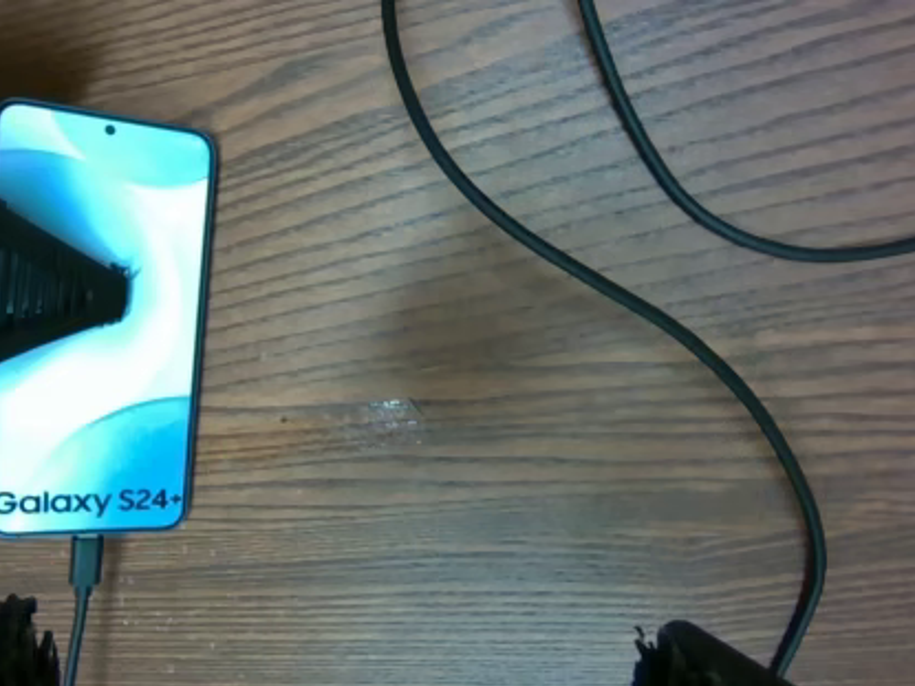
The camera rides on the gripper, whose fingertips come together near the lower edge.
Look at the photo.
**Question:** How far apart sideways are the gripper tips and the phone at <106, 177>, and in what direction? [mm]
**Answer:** About 95 millimetres left.

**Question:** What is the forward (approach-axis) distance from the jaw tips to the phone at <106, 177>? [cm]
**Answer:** Around 19.9 centimetres forward.

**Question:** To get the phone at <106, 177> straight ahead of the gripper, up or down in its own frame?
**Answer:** It's up in the gripper's frame.

